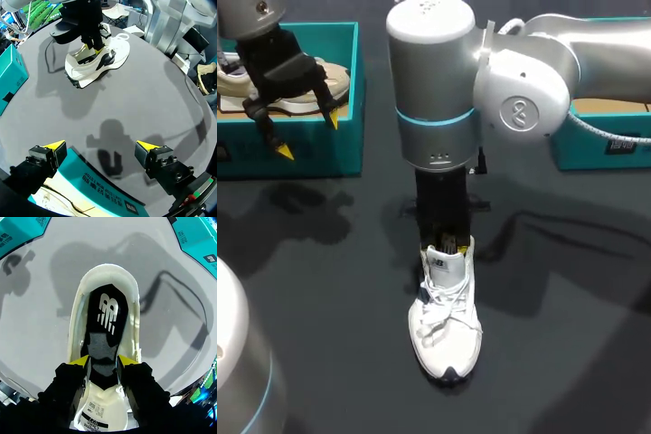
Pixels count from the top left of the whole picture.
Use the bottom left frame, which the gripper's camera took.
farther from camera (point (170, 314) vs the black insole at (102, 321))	point (170, 314)
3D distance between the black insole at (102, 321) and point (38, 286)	16.3 cm
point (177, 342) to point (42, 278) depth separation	7.2 cm
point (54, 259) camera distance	14.4 cm
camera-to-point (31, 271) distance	14.2 cm
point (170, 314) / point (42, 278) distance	30.8 cm
